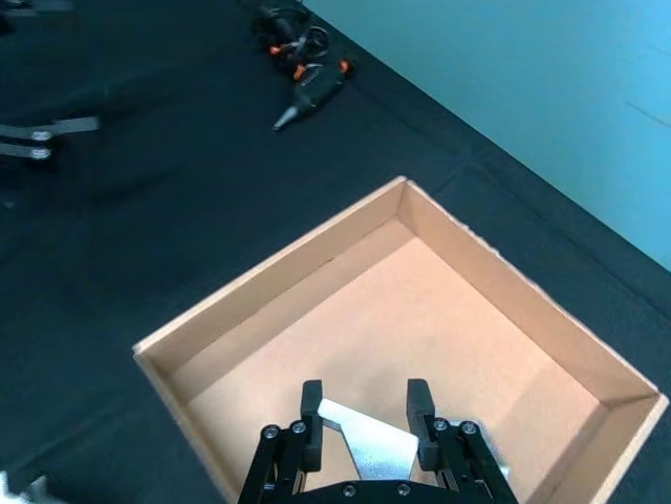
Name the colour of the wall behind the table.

Light blue

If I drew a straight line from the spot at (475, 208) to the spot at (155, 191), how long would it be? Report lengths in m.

0.253 metres

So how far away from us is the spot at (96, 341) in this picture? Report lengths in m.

0.251 metres

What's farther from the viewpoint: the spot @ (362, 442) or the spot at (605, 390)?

the spot at (605, 390)

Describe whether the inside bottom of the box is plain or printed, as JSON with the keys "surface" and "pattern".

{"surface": "inside bottom of the box", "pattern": "plain"}

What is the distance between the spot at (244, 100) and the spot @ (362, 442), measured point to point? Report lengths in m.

0.332 metres

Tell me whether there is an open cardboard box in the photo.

Yes, there is an open cardboard box.

